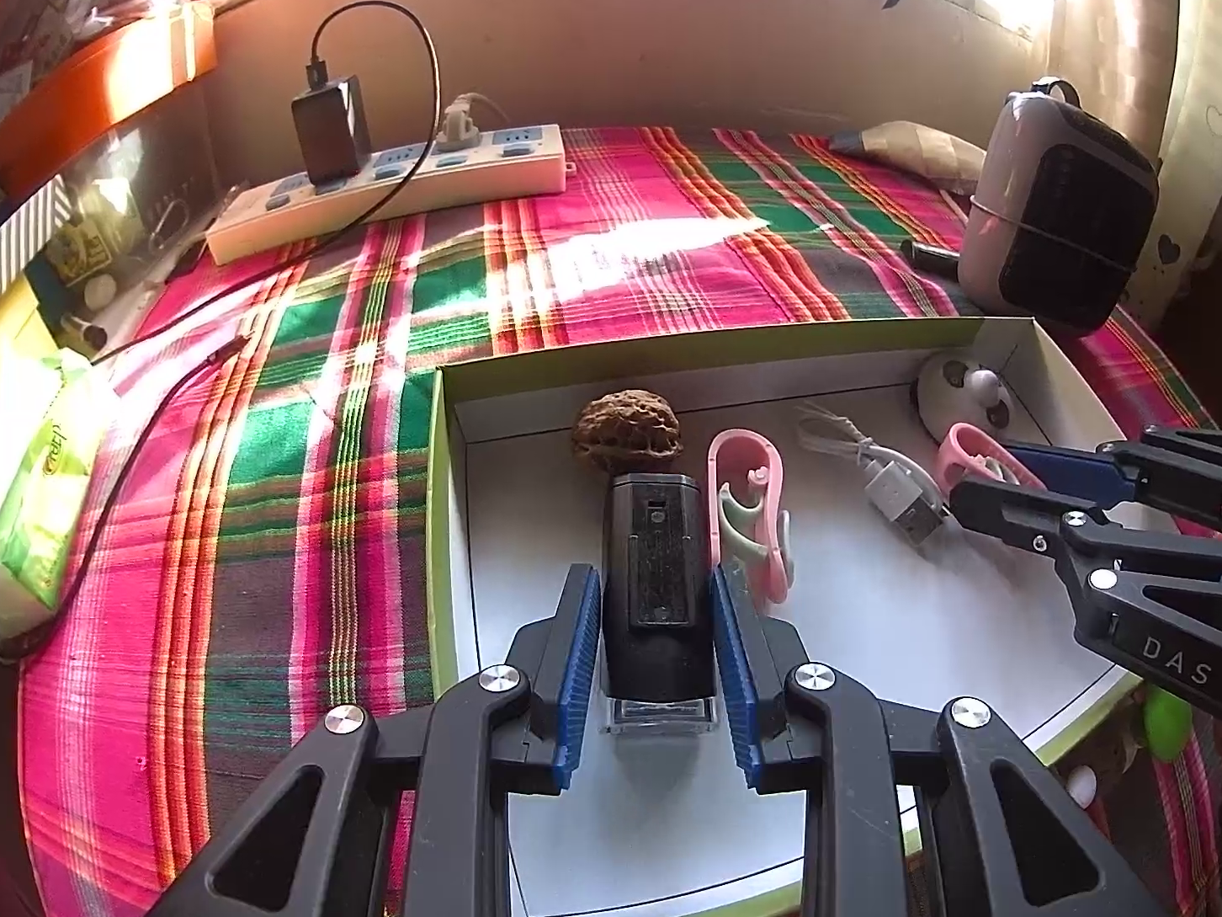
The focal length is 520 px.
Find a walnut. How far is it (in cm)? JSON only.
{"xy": [625, 431], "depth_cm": 13.9}
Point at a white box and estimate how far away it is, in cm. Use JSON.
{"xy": [847, 334], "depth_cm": 16.5}
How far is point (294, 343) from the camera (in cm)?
19.5
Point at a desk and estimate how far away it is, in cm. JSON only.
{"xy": [257, 549], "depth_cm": 13.4}
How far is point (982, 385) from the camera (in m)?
0.17
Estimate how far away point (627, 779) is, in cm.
10.6
